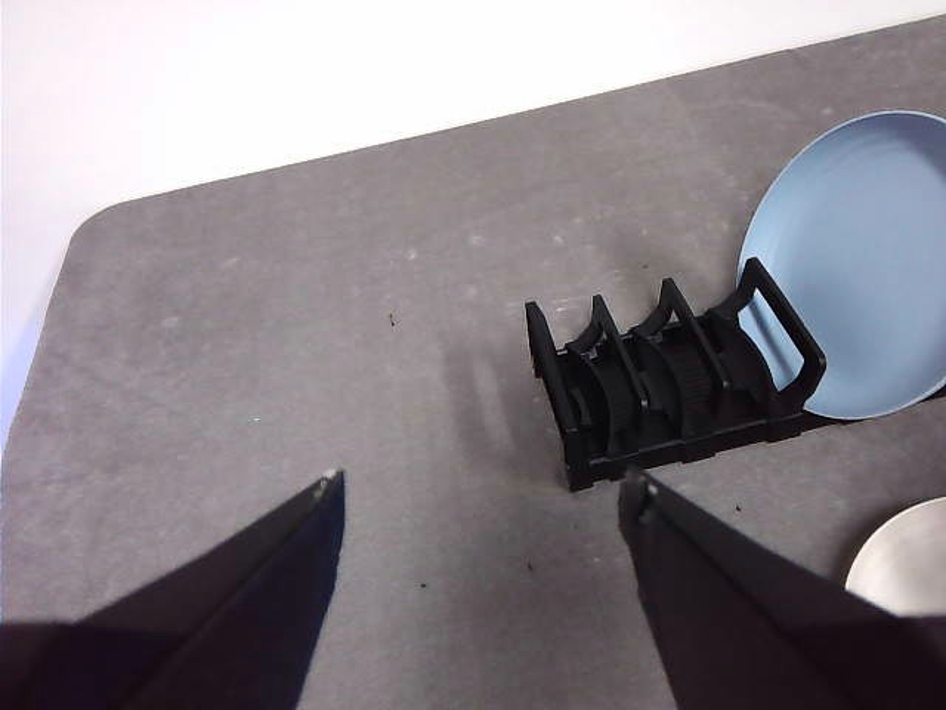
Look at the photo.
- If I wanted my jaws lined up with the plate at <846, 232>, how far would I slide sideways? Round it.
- Right by 10 inches.
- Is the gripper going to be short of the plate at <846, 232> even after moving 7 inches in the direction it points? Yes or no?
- Yes.
